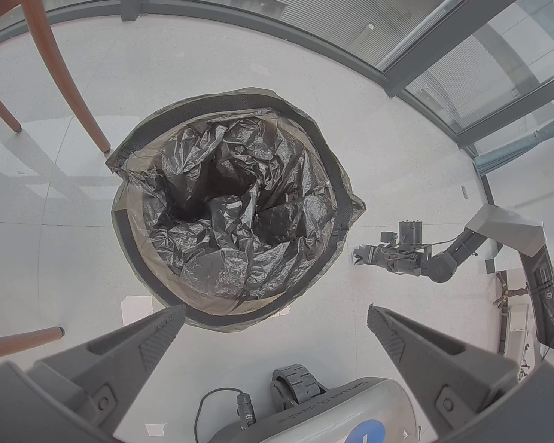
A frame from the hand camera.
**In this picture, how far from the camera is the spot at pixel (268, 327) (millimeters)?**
Roughly 428 mm from the viewpoint.

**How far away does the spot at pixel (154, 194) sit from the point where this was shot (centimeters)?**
It's about 17.4 cm away.

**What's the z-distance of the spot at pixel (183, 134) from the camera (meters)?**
About 0.196 m.

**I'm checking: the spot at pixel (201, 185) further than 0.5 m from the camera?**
No

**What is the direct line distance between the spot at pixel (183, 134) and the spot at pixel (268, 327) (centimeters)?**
42.9 cm

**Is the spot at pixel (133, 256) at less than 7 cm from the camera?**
No

